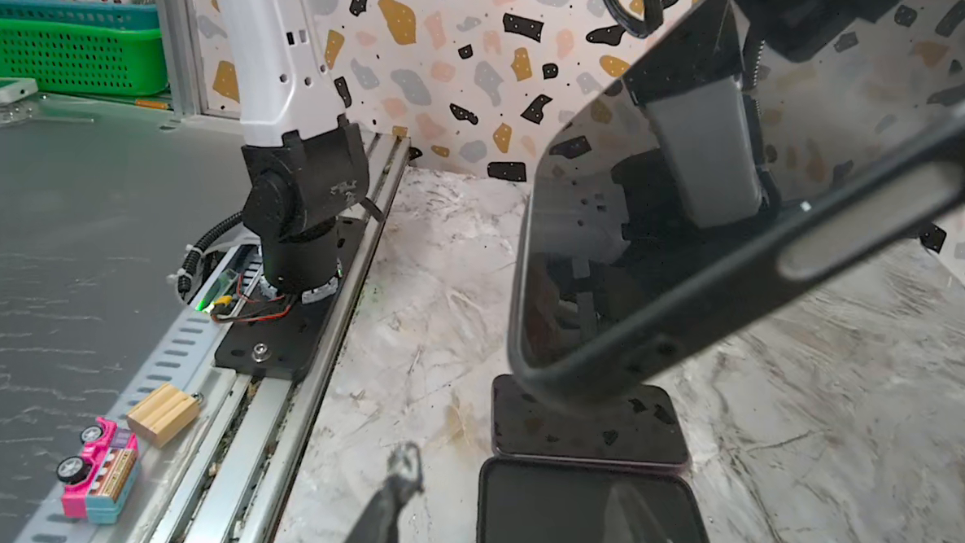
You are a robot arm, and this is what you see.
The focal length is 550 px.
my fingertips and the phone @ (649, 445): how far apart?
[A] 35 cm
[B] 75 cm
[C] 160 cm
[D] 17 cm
A

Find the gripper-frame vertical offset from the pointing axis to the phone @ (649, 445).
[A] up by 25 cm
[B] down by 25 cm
B

